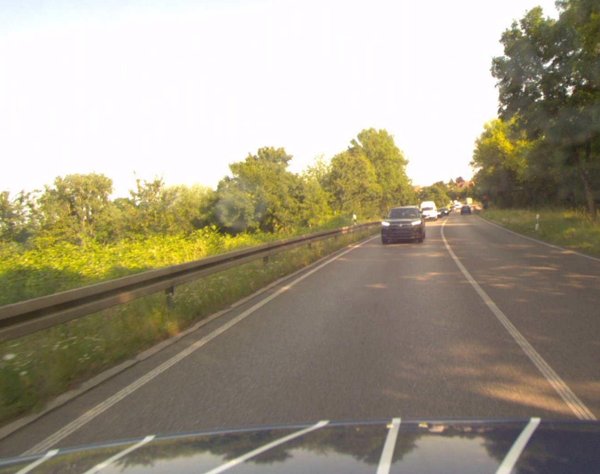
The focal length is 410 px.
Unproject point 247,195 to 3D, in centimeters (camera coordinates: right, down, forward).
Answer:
(-335, -302, 3092)

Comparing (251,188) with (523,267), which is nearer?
(523,267)

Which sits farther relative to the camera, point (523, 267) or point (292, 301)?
point (523, 267)

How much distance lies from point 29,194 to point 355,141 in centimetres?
4637

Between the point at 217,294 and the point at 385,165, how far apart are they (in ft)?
187

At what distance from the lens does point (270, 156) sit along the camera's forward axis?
37597mm

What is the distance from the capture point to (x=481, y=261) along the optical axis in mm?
11451

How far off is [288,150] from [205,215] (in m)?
10.4

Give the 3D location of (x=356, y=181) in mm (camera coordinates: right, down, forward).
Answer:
(7456, -7048, 51268)

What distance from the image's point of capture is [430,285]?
27.4ft

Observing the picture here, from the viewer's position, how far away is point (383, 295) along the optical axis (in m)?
7.73

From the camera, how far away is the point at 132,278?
34.1 feet

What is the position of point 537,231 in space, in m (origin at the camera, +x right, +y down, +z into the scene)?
(12.29, -0.22, 19.15)

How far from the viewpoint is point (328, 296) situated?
321 inches

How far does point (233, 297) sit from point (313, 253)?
5.66m

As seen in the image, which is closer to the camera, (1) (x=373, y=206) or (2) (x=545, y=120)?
(2) (x=545, y=120)

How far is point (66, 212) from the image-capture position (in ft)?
92.7

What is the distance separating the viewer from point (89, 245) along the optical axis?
15.5 m

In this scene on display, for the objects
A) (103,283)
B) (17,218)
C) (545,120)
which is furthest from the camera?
(17,218)

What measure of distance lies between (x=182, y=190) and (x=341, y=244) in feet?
94.8

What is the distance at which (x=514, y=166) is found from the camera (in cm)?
5025

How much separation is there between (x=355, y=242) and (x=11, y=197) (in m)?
17.9

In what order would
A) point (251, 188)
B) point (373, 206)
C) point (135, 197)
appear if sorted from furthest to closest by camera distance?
point (373, 206)
point (135, 197)
point (251, 188)
